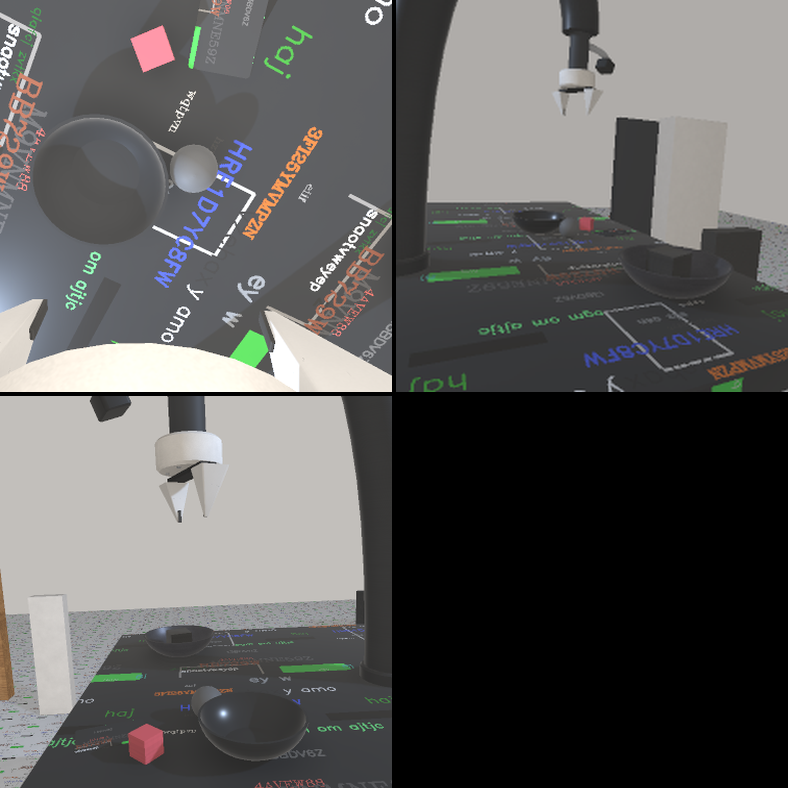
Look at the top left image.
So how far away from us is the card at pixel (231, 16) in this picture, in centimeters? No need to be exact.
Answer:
33 centimeters.
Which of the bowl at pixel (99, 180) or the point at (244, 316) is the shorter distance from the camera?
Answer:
The bowl at pixel (99, 180).
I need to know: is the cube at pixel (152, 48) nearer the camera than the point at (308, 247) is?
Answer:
Yes.
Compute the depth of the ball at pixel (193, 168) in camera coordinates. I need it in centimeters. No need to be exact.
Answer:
33 centimeters.
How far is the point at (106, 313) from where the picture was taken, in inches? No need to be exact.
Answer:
17 inches.
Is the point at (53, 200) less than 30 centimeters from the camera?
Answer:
No.
